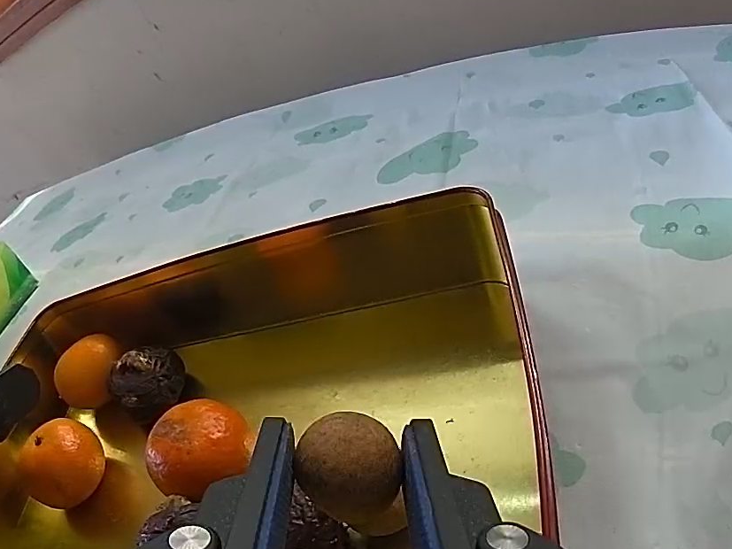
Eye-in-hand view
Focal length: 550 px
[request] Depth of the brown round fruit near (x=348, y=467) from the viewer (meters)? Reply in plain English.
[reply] Measured from the camera, the brown round fruit near (x=348, y=467) is 0.109 meters away.
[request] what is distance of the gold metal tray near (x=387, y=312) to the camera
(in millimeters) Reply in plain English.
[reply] Along the camera's viewing axis, the gold metal tray near (x=387, y=312) is 237 millimeters out.
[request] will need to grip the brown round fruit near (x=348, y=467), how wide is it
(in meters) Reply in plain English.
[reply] To grasp the brown round fruit near (x=348, y=467), the gripper must open about 0.022 meters.
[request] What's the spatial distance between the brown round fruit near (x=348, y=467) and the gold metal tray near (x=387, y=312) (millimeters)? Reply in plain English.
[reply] Taking depth into account, the brown round fruit near (x=348, y=467) and the gold metal tray near (x=387, y=312) are 132 millimeters apart.
